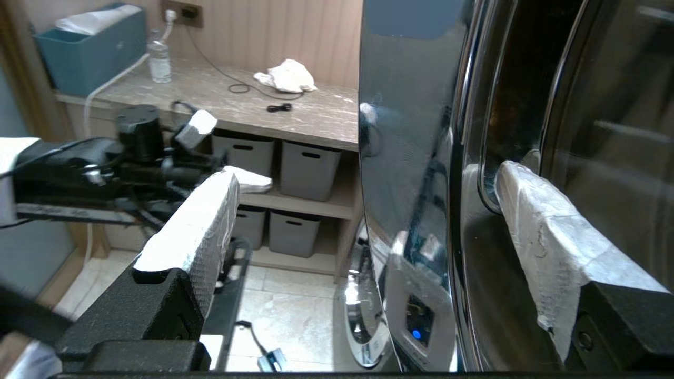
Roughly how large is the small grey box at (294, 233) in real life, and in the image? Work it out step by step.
True span ≈ 23.5 cm
Opposite edges: (270, 230), (315, 237)
Span in the image = √((315 - 270)² + (237 - 230)²) = 46 px
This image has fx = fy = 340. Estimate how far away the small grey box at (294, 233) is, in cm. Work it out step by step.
Distance from the camera = focal length · true span / span in the image = 340 · 23.5 / 46 = 173.7 cm
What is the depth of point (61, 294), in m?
1.51
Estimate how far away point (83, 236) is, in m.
1.60
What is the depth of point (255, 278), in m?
1.76
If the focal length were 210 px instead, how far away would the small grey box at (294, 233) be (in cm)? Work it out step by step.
Distance from the camera = focal length · true span / span in the image = 210 · 23.5 / 46 = 107.3 cm
